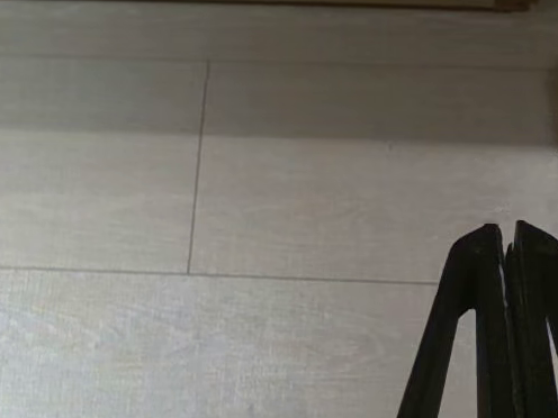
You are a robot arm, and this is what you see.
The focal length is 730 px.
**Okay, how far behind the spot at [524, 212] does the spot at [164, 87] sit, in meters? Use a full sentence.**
The spot at [164, 87] sits deeper in the scene than the spot at [524, 212], by 0.111 m.

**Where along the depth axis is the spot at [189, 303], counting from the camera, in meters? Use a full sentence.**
From where the picture was taken, the spot at [189, 303] is about 0.664 m away.

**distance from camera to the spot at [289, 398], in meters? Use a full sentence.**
Along the camera's viewing axis, the spot at [289, 398] is 0.623 m out.

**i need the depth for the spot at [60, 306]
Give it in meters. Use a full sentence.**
The camera depth at the spot at [60, 306] is 0.692 m.

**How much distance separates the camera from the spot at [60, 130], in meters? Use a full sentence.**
The spot at [60, 130] appears at a camera distance of 0.729 m.

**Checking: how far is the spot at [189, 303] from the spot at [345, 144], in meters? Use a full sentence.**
The estimated distance from the spot at [345, 144] to the spot at [189, 303] is 0.195 m.

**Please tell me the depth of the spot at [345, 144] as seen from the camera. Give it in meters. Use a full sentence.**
Measured from the camera, the spot at [345, 144] is 0.661 m away.

